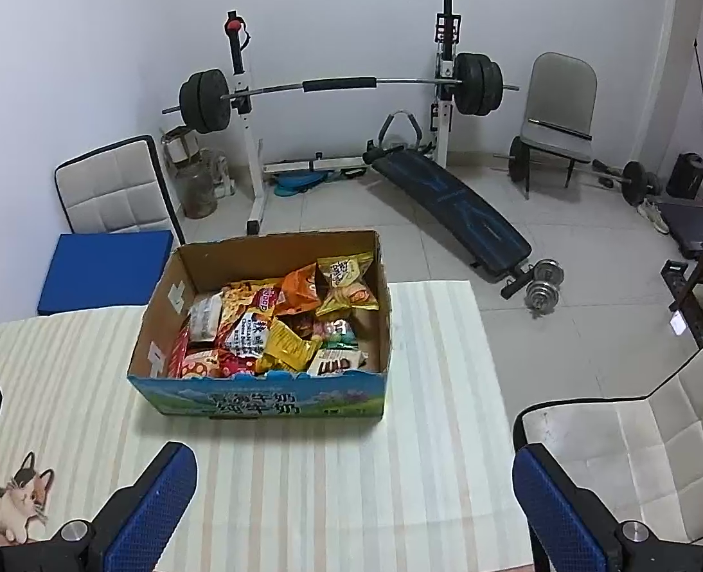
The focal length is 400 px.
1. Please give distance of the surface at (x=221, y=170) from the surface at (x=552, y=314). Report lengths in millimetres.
They're about 2012 mm apart.
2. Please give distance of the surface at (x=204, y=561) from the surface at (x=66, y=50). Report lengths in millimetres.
They're about 1647 mm apart.
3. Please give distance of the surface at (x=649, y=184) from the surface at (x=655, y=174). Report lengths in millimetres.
They're about 151 mm apart.
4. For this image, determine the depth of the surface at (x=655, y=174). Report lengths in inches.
85.5 in.
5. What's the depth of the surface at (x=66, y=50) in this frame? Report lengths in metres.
Around 0.996 m.
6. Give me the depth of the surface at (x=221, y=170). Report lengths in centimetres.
Somewhere near 230.2 cm.
